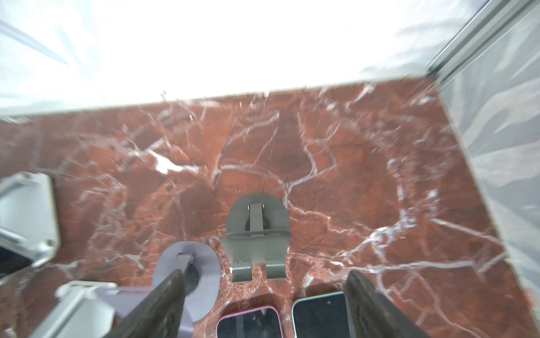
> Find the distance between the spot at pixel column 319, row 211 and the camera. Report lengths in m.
It's about 0.253m away.
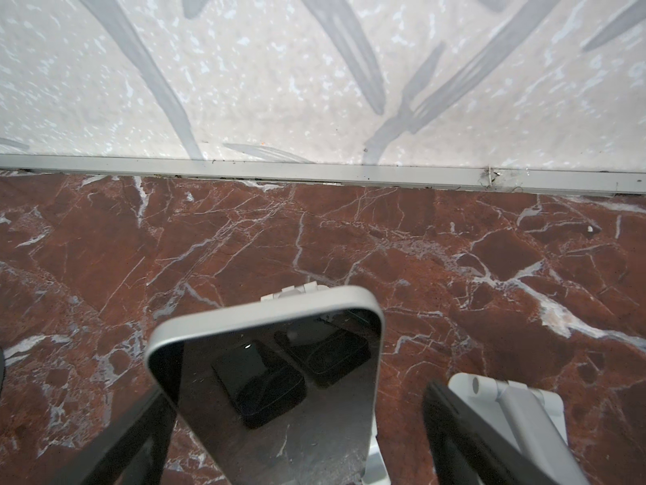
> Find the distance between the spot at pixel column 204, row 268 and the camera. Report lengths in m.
It's about 0.241m away.
